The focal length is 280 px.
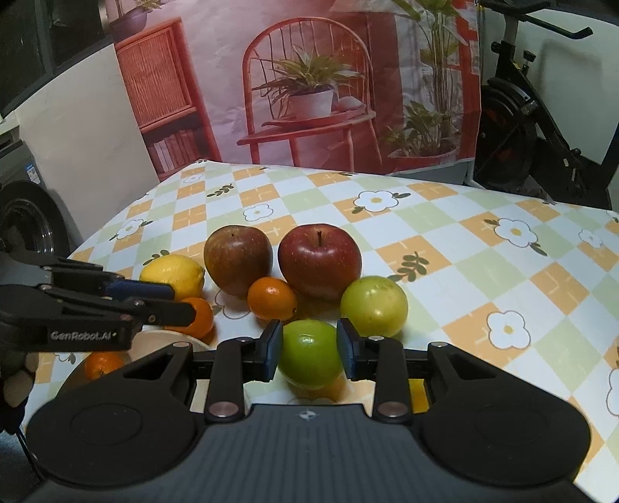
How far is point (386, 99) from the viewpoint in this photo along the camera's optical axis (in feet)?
2.799

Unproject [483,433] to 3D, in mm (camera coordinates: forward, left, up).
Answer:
(42, -35, -36)

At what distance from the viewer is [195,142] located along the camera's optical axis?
0.774m

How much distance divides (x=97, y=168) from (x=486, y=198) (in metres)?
1.340

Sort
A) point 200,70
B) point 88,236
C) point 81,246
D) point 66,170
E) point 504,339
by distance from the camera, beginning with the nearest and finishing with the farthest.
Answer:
point 504,339, point 81,246, point 200,70, point 66,170, point 88,236

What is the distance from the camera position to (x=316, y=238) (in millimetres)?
221

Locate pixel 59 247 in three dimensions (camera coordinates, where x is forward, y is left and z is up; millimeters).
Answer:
(892, 1056, 34)

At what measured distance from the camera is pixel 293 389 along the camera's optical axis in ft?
0.611

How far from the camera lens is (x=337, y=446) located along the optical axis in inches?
1.77

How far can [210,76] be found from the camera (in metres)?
0.674

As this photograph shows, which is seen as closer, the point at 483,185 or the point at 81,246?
the point at 81,246

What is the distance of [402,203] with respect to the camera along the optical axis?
0.349 m

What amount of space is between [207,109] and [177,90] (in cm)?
11.3

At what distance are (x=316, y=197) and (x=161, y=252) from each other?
0.223 metres

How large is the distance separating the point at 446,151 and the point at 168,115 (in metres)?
1.021

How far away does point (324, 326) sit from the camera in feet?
0.482

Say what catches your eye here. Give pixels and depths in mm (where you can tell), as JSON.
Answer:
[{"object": "pale green fruit", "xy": [374, 306], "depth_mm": 184}, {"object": "cream plate", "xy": [155, 344]}, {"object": "lemon", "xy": [173, 273], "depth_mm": 233}, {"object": "tangerine", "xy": [272, 298], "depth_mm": 218}, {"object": "bench", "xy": [484, 240], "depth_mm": 267}]

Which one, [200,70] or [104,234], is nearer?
[104,234]
